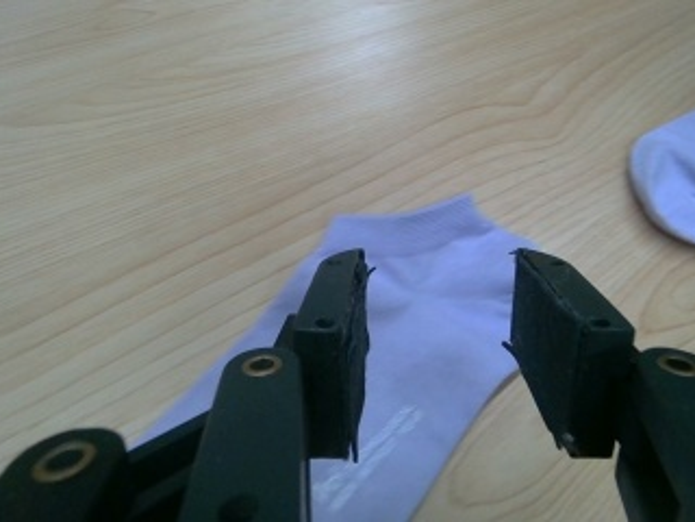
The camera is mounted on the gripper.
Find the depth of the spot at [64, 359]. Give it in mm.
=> 172 mm or so.
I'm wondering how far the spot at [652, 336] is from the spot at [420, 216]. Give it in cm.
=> It's about 10.1 cm.
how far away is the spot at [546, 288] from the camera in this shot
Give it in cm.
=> 8.4 cm.
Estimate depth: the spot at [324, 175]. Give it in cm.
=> It's roughly 21.3 cm from the lens.
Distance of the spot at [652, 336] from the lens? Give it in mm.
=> That's 172 mm.
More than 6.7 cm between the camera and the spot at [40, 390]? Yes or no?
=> yes
